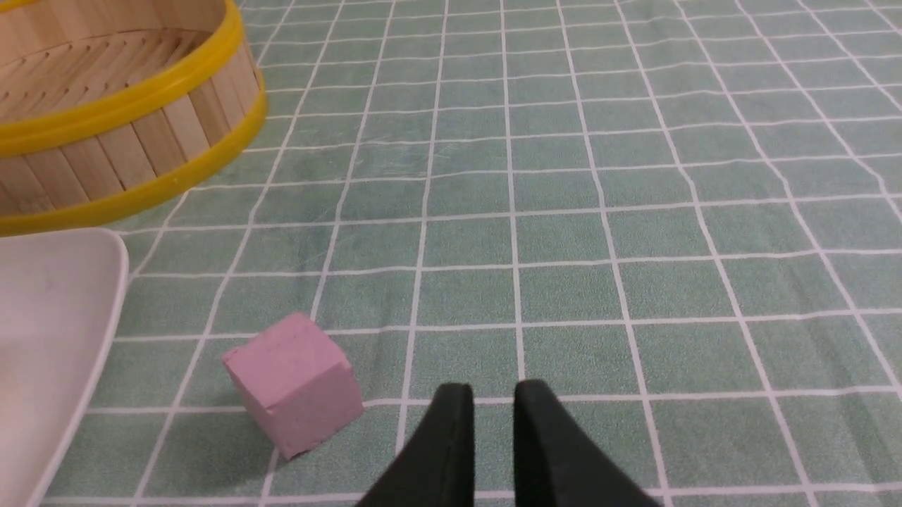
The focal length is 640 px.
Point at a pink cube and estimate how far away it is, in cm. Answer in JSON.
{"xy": [292, 383], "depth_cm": 22.5}
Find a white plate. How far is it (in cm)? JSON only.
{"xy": [63, 339], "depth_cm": 28.8}
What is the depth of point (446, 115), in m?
0.427
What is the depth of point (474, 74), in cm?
46.7
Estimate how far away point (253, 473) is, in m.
0.241
